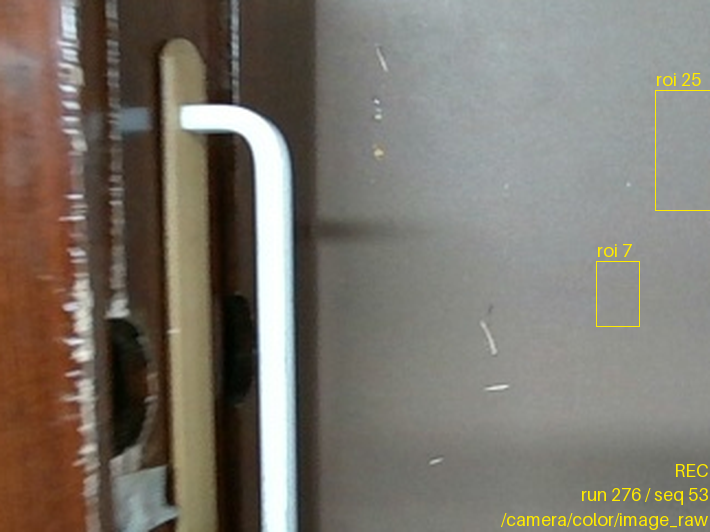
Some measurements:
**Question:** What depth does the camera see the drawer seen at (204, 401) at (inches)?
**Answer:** About 10.5 inches

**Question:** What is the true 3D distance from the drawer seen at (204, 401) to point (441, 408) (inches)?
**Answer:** About 6.7 inches

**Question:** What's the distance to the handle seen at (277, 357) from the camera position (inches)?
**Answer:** About 10.0 inches

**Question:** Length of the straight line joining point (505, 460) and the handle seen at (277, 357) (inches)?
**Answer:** About 7.5 inches

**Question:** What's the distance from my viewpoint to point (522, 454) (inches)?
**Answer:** About 15.9 inches

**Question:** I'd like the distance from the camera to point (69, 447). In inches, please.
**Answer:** About 8.5 inches

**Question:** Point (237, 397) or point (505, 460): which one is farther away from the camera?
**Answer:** Point (505, 460)

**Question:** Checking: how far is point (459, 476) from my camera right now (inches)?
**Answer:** About 16.1 inches

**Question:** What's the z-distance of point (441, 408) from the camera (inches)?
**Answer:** About 16.1 inches

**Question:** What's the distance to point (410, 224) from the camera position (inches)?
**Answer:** About 16.1 inches

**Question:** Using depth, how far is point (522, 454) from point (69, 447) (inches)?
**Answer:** About 9.7 inches

